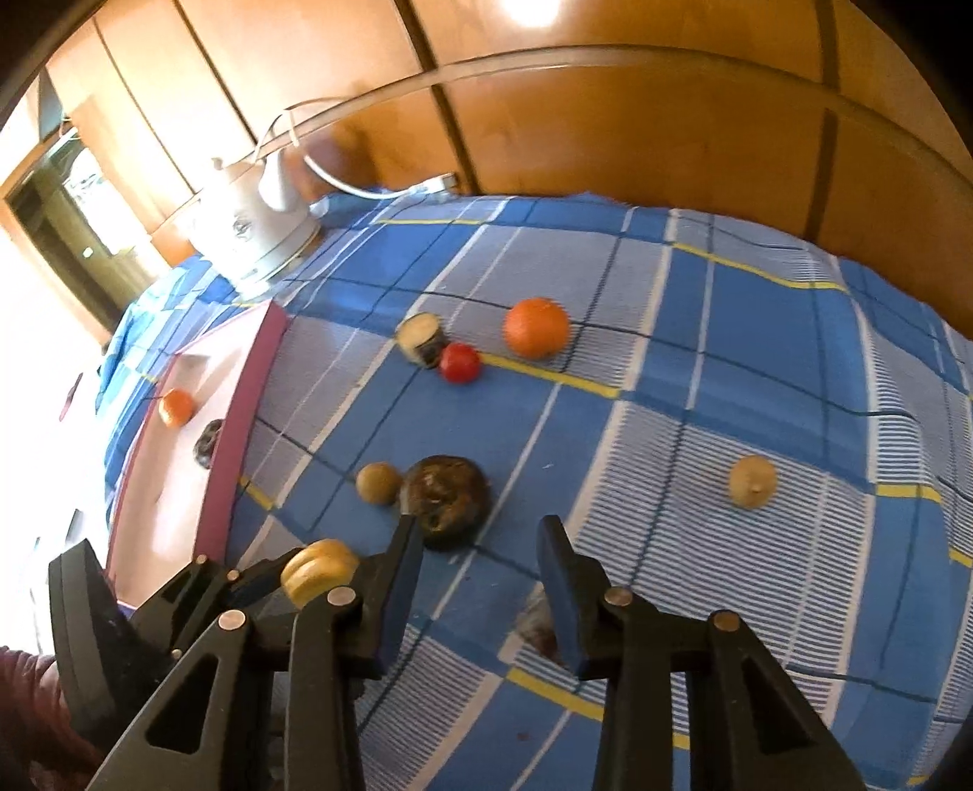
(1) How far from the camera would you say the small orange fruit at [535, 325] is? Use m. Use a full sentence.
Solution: The small orange fruit at [535, 325] sits 0.202 m from the camera.
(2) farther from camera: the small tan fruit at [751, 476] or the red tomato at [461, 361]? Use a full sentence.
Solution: Of the small tan fruit at [751, 476] and the red tomato at [461, 361], the more remote from the camera is the red tomato.
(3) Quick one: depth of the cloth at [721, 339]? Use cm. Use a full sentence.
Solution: The range from the camera to the cloth at [721, 339] is 19.6 cm.
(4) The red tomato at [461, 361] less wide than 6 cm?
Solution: yes
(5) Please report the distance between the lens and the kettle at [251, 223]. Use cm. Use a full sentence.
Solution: The distance between the lens and the kettle at [251, 223] is 32.7 cm.
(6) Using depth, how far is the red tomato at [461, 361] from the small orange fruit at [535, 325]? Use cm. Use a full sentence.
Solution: The distance from the red tomato at [461, 361] to the small orange fruit at [535, 325] is 4.9 cm.
